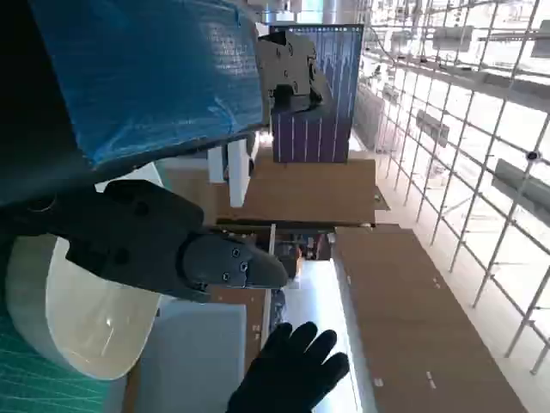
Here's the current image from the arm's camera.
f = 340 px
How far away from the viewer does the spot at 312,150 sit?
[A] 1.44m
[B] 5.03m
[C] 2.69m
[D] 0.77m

[A] 1.44m

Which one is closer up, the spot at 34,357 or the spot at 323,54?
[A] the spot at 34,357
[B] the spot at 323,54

[A] the spot at 34,357

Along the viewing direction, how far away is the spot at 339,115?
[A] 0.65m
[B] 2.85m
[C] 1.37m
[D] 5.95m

[C] 1.37m

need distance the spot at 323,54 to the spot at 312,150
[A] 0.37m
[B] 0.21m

[A] 0.37m

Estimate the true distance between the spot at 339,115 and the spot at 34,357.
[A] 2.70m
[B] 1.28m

[B] 1.28m

